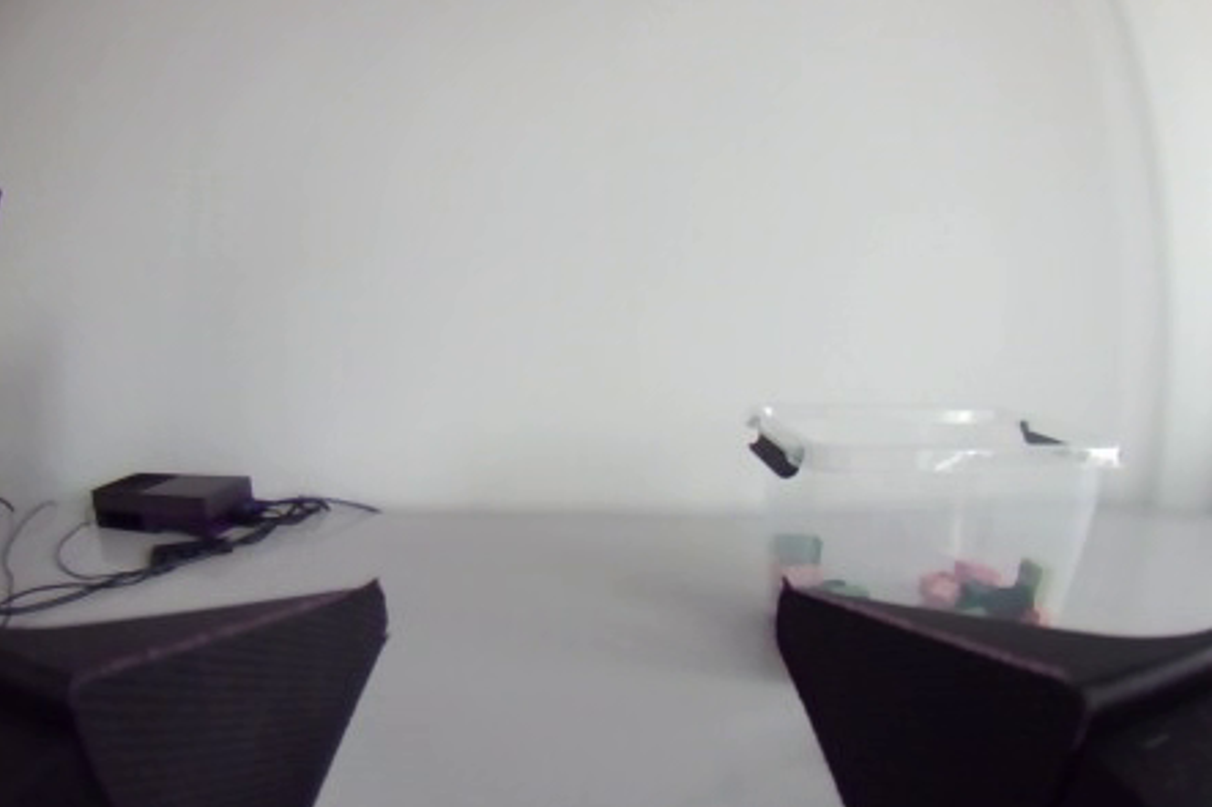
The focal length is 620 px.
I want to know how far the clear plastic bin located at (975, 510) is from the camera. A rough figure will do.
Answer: roughly 35 centimetres
